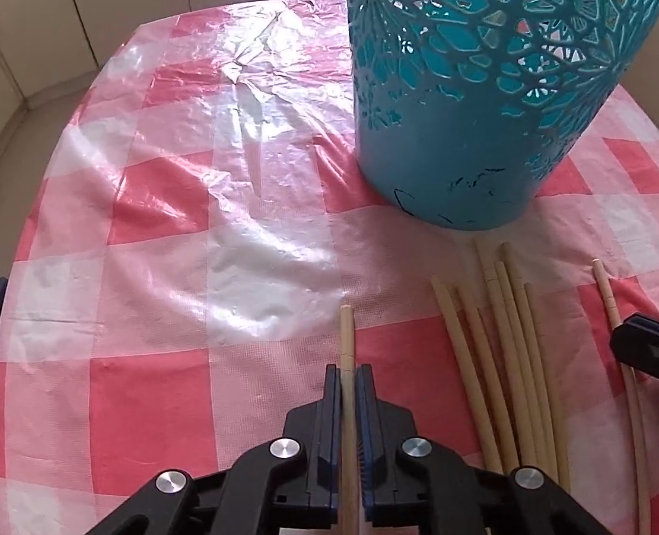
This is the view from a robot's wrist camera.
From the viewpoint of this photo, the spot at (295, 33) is 25.7 cm away.
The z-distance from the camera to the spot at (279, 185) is 17.3 cm.
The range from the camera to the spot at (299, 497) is 6.6 cm.
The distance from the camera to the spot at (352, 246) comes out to 15.6 cm.
